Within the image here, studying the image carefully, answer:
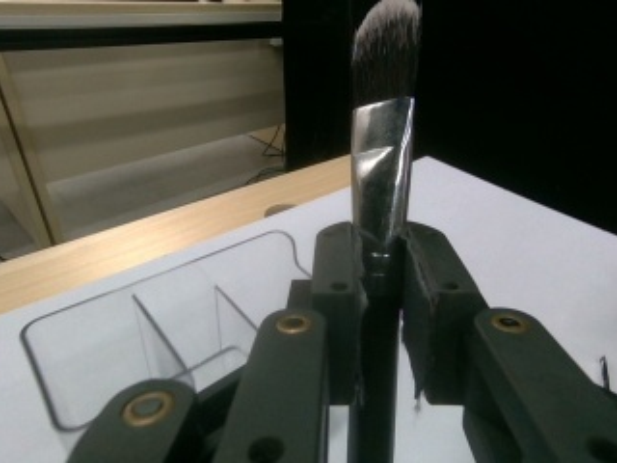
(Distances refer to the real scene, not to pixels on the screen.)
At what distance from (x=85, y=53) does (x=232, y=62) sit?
0.497m

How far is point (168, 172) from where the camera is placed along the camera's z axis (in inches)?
72.52

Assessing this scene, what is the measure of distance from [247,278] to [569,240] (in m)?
0.373

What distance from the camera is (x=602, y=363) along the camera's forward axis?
0.964 ft

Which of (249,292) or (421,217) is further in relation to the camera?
(421,217)

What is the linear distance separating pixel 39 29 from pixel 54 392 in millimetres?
918

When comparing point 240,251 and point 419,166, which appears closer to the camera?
point 240,251

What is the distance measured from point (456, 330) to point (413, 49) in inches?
2.15

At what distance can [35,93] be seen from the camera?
47.85 inches

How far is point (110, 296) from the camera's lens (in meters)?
0.191

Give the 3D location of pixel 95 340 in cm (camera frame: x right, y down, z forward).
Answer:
(-9.3, 4.8, 18.9)

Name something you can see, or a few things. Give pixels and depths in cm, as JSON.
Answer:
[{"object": "makeup brush", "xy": [382, 126], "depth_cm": 8.2}]

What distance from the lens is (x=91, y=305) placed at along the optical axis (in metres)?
0.186

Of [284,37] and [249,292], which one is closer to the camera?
[249,292]

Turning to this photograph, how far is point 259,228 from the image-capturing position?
422 millimetres

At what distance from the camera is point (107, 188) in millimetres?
1703

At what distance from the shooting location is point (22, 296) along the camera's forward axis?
0.358m

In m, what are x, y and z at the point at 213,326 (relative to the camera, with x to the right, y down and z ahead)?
(-0.051, 0.052, 0.231)
